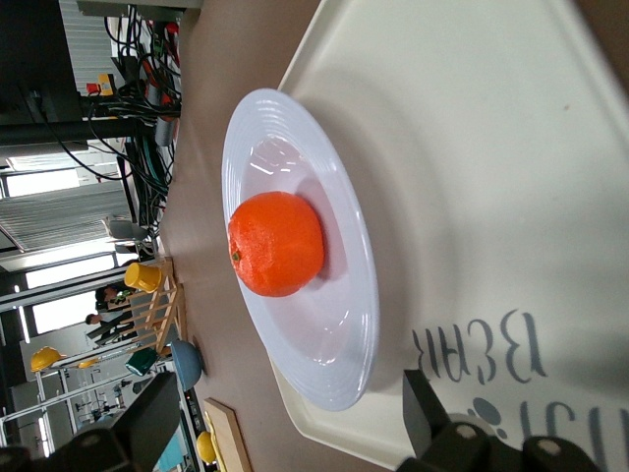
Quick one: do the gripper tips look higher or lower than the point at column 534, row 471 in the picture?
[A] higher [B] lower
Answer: [A]
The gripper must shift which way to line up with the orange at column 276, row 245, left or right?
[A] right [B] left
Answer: [B]
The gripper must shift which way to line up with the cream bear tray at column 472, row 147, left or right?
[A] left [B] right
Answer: [B]
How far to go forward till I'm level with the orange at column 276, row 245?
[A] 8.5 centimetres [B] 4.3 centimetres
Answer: [A]
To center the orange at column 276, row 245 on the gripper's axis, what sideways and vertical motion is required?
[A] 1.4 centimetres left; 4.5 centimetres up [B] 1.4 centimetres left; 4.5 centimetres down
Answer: [A]
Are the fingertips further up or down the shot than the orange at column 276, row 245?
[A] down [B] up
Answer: [A]
